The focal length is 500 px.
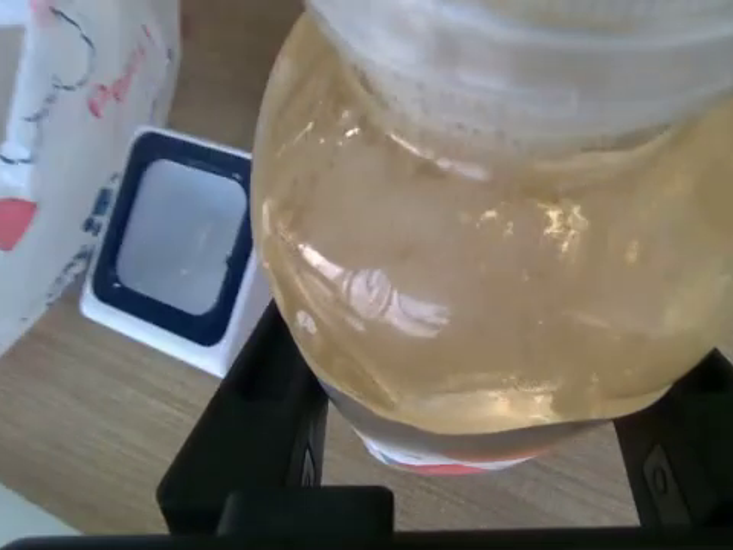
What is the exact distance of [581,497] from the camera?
8.46 inches

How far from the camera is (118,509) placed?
10.74 inches

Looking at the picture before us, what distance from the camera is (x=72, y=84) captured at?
0.250m

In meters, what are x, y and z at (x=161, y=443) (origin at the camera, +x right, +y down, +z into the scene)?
(-0.108, 0.089, 0.275)

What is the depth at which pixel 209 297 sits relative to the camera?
9.03 inches

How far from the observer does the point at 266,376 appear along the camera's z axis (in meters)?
0.091

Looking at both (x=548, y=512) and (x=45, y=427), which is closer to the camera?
(x=548, y=512)

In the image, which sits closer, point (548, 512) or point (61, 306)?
point (548, 512)

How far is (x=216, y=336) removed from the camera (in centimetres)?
22.9

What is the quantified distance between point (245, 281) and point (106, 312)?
6.4 centimetres

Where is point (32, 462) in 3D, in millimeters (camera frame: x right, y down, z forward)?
(-184, 104, 294)

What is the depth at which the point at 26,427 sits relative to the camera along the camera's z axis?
30.1 cm

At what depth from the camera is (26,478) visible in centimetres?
29.2

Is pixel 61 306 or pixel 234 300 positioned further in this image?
pixel 61 306

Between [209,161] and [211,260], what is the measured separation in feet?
0.156

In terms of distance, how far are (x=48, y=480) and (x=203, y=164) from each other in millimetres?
196

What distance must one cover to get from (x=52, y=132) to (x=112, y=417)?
0.151m

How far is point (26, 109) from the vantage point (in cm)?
23.4

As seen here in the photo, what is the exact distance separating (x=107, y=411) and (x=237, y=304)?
117 millimetres

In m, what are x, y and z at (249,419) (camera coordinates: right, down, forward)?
(-0.018, 0.023, 0.082)

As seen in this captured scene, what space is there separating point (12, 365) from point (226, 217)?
18.5 centimetres
